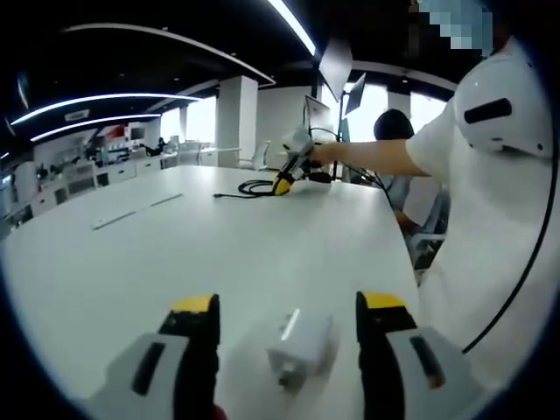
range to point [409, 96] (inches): 123
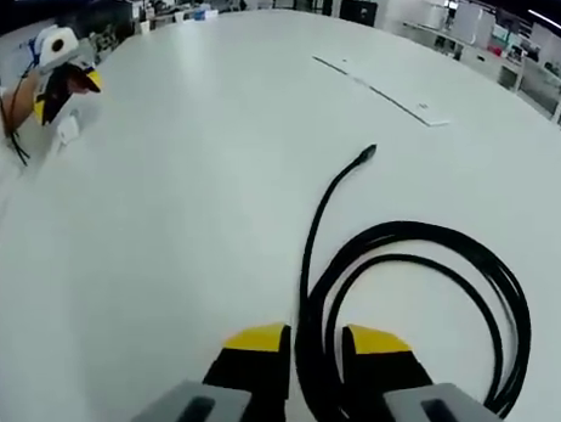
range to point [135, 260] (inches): 6
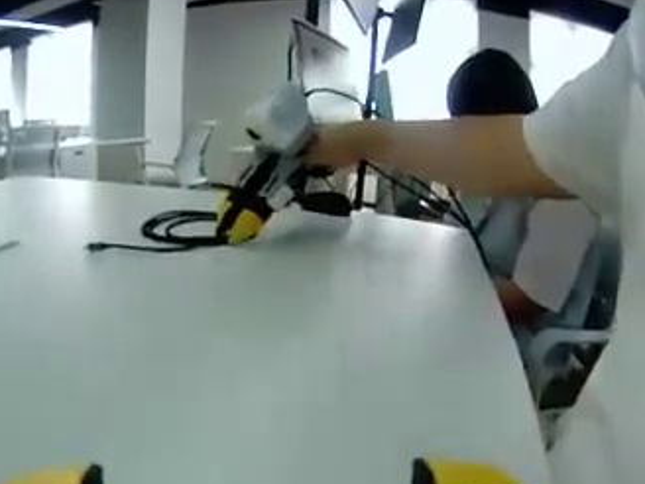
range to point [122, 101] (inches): 149
